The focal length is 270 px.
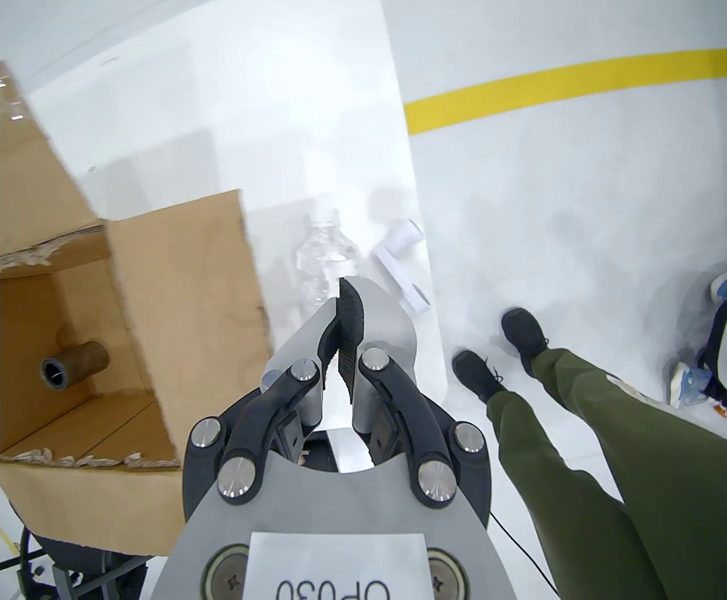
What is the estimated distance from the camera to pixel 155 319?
8.61 inches

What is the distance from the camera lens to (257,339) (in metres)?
0.21

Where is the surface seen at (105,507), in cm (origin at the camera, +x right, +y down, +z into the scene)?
(-26.0, 22.8, 26.9)

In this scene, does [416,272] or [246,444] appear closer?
[246,444]

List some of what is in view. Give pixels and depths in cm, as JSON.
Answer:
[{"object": "bottle", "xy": [325, 259], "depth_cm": 35.9}, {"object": "desk", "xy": [255, 130], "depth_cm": 33.5}]

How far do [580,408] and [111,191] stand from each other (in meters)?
0.97

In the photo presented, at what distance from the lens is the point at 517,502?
1.09 meters

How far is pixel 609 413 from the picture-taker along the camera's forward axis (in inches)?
19.54

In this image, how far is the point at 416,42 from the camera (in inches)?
32.16

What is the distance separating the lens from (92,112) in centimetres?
34.7

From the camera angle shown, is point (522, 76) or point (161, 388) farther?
point (522, 76)

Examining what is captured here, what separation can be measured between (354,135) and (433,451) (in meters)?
0.35

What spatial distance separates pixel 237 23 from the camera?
30.9 centimetres

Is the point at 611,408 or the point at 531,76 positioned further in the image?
the point at 531,76

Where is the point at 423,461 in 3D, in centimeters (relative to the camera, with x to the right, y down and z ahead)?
(1.7, 3.8, 6.1)

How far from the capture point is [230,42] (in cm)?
31.5

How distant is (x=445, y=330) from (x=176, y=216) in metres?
0.93

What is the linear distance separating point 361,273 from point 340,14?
1.014 ft
